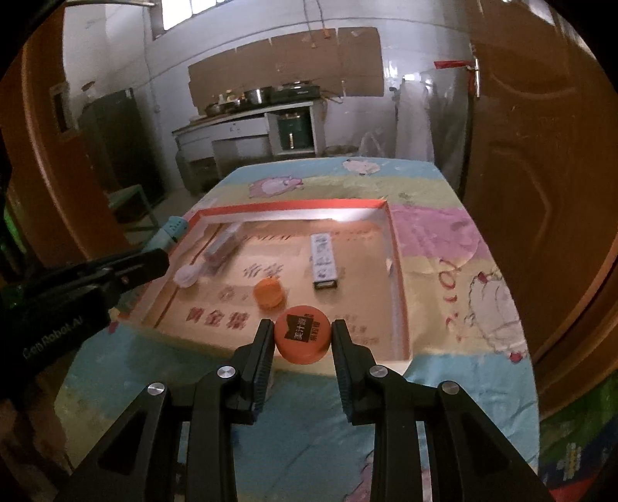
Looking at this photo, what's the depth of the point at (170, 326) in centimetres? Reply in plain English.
The point at (170, 326) lies at roughly 23.4 cm from the camera.

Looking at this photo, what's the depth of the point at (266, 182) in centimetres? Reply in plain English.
The point at (266, 182) lies at roughly 50.0 cm from the camera.

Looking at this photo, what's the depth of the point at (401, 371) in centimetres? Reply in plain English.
The point at (401, 371) lies at roughly 15.1 cm from the camera.

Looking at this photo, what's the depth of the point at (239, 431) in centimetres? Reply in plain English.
The point at (239, 431) lies at roughly 14.8 cm from the camera.

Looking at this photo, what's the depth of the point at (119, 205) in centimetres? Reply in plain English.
The point at (119, 205) lies at roughly 114.1 cm from the camera.

